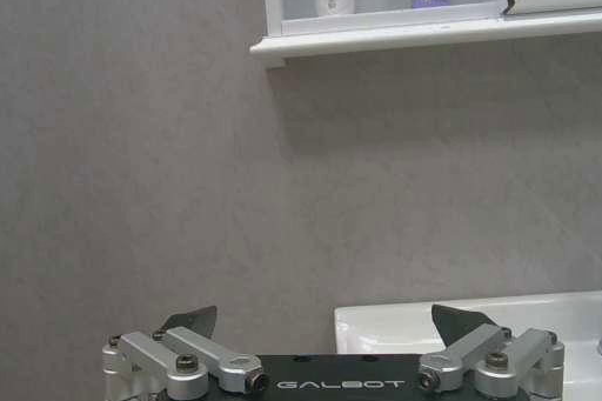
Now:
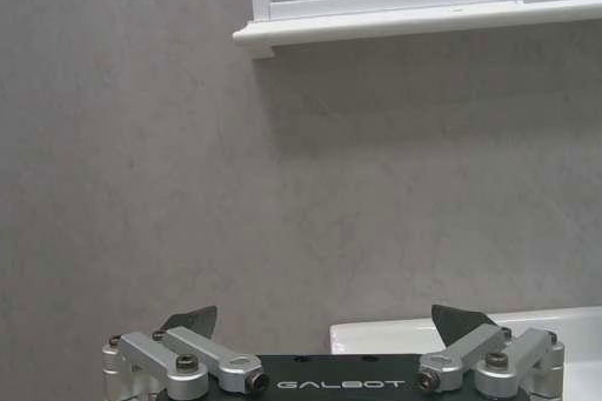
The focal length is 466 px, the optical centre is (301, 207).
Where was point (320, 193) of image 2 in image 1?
[325, 194]
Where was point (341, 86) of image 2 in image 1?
[345, 90]
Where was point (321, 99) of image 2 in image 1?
[326, 103]
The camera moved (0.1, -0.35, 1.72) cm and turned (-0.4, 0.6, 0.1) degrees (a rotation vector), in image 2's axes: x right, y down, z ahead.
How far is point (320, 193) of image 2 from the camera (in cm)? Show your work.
Same point in image 1: (325, 194)
Lens distortion: small
Without the rotation = (325, 194) rotated by (0.4, -0.6, -0.1) degrees = (320, 191)
Parallax in y = 191 - 193 = -2 px, too small to triangulate
Depth ≈ 66.9 cm
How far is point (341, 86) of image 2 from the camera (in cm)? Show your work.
Same point in image 1: (345, 90)
Lens distortion: small
Without the rotation = (345, 90) rotated by (0.4, -0.6, -0.1) degrees = (340, 87)
Parallax in x = 340 - 341 = -1 px, too small to triangulate
Depth ≈ 63.2 cm
